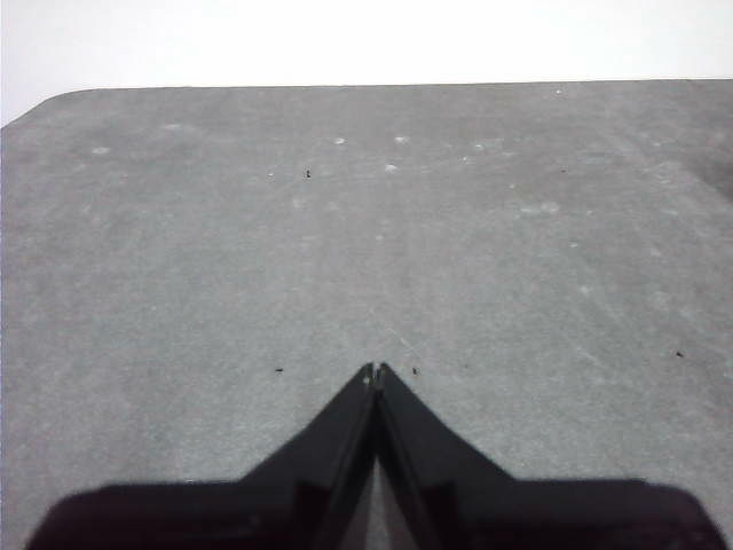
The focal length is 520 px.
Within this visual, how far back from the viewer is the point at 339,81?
0.699m

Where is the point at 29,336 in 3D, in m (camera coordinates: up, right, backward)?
(-0.034, -0.194, -0.294)

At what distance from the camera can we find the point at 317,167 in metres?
0.483

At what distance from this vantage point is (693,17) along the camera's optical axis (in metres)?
0.684

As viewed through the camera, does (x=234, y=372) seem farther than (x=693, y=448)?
Yes

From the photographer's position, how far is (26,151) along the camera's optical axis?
51.5 centimetres

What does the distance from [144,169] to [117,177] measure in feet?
0.082

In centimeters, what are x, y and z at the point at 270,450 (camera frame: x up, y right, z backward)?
(-7.8, -4.6, -23.2)

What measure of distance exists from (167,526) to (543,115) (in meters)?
0.630

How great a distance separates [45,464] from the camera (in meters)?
0.226

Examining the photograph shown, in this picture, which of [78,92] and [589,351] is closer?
[589,351]

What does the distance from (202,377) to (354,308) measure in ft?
0.313

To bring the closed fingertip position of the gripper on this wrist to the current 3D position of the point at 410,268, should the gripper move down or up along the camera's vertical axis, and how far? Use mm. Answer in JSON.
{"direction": "up", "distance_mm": 32}

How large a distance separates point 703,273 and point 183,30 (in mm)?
628

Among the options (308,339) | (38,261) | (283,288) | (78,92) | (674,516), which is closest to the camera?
(674,516)

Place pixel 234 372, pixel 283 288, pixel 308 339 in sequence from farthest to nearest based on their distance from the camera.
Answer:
pixel 283 288 > pixel 308 339 > pixel 234 372

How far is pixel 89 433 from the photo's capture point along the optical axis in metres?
0.240

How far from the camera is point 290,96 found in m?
0.659

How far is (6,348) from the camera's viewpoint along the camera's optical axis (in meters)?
0.286

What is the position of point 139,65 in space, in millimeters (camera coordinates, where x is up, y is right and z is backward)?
(270, -304, -673)

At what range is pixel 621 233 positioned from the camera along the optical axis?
0.389 metres

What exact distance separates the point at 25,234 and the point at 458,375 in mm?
332

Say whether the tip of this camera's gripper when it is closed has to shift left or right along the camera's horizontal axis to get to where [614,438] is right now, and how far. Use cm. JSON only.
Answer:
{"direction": "right", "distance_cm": 11.0}

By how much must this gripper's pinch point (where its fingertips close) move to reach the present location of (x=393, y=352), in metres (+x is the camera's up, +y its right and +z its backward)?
(-0.015, 0.010, -0.152)

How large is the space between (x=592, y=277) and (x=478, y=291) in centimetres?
7.9

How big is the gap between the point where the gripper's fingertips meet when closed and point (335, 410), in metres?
0.030

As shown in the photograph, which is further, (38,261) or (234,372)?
(38,261)
